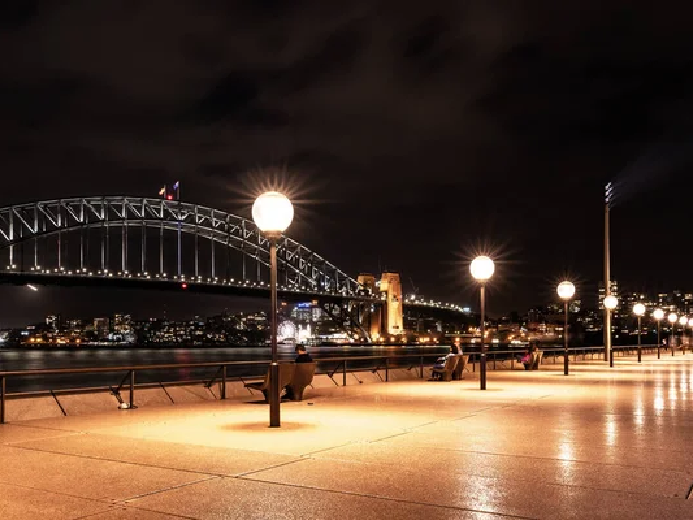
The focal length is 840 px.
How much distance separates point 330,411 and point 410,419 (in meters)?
1.52

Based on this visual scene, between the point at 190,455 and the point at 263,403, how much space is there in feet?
18.0

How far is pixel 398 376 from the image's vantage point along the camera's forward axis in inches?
815

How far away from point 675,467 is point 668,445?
1468mm

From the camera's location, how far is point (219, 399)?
47.0 feet

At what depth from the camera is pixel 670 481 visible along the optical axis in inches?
268

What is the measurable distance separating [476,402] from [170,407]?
4.94 m

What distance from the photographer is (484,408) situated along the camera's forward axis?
1262cm

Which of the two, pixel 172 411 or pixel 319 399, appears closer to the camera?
pixel 172 411

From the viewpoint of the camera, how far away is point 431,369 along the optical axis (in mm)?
22610

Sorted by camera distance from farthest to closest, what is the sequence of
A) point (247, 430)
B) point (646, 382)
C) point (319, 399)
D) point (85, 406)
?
point (646, 382) → point (319, 399) → point (85, 406) → point (247, 430)

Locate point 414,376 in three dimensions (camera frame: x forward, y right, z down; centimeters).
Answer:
(2145, 173, 298)

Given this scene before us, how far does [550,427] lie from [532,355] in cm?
1614

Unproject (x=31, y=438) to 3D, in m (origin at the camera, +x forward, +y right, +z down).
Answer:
(9.13, -3.46, 1.96)

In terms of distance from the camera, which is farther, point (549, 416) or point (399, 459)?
point (549, 416)

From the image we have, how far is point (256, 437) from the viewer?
30.4 ft

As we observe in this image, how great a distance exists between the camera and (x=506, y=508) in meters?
5.82

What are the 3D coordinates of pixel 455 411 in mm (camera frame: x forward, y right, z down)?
(12194, 1590, 2207)

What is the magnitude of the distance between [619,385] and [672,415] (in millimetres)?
6816

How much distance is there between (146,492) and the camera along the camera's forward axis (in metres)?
6.32

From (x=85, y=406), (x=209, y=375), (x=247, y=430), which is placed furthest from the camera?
(x=209, y=375)

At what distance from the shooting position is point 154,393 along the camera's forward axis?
1346 centimetres

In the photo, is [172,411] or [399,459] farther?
[172,411]
